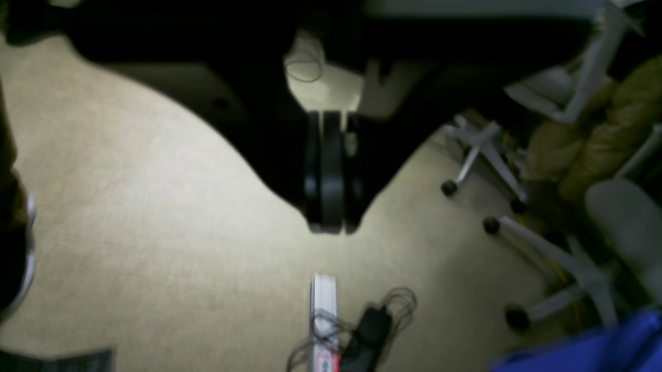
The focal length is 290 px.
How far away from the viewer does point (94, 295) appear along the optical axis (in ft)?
1.91

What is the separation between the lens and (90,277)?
595mm

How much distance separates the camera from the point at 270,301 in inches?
27.49

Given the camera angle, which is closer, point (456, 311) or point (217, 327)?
point (217, 327)

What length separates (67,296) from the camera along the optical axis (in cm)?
56.3

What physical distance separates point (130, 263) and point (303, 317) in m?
0.41

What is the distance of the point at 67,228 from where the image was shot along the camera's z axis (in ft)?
2.06

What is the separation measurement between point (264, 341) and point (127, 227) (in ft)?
1.36

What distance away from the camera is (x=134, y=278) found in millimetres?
627

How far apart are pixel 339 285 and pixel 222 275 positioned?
30.5 centimetres

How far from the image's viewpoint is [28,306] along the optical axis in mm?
524

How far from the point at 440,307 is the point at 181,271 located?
707mm

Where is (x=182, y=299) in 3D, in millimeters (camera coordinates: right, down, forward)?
(-327, 250, 638)

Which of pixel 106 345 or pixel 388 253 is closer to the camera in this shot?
pixel 106 345

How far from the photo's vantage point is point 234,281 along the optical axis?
2.279ft

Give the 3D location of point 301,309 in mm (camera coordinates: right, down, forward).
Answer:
(-73, 305, 713)

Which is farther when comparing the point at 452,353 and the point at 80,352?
the point at 452,353

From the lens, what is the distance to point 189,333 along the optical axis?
607 millimetres

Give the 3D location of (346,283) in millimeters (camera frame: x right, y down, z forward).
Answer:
(43, 268, 796)

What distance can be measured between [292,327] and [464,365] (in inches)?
18.58

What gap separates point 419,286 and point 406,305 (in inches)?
3.30
